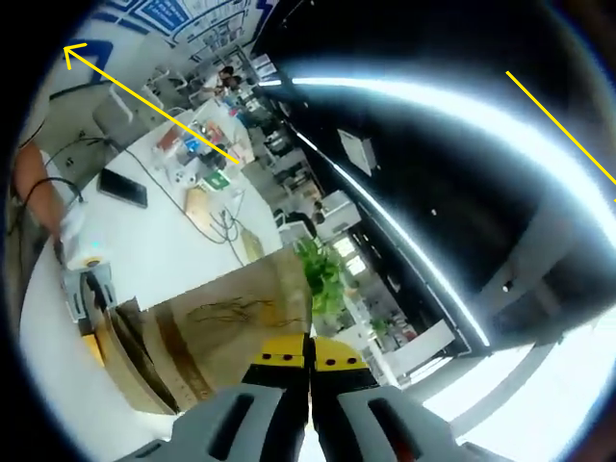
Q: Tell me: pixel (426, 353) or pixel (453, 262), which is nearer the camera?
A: Pixel (453, 262)
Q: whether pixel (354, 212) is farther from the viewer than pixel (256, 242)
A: Yep
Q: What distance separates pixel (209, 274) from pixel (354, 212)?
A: 5.44 m
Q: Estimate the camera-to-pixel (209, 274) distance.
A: 0.54 m
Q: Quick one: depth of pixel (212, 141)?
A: 1.00 m
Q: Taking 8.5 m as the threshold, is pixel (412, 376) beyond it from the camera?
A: Nope
